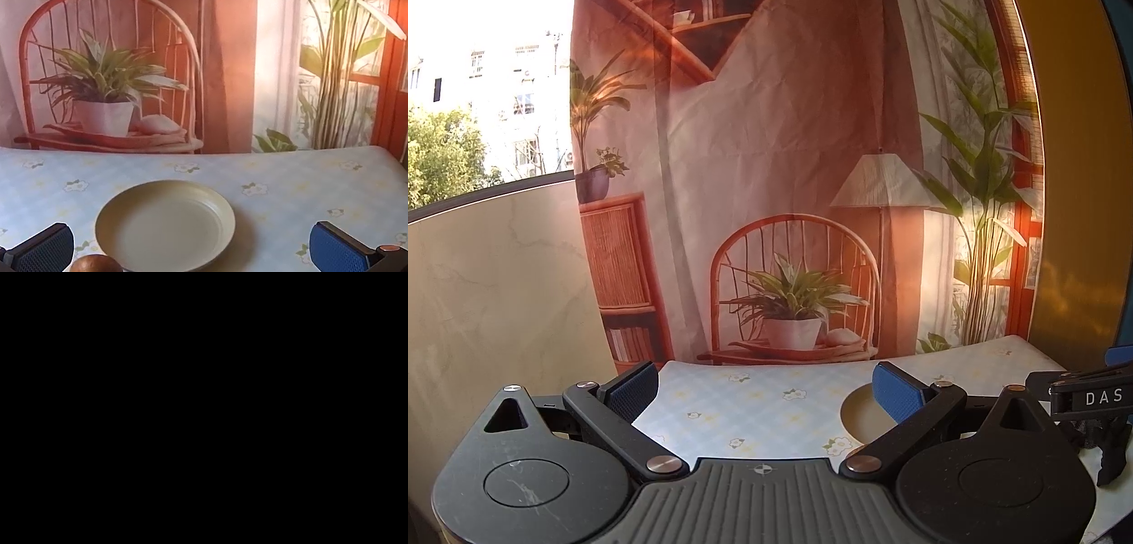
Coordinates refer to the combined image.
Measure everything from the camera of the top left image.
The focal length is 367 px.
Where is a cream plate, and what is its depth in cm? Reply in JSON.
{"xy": [165, 233], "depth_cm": 50.9}
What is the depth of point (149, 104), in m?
0.772
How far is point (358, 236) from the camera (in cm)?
47.9
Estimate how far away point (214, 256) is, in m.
0.438
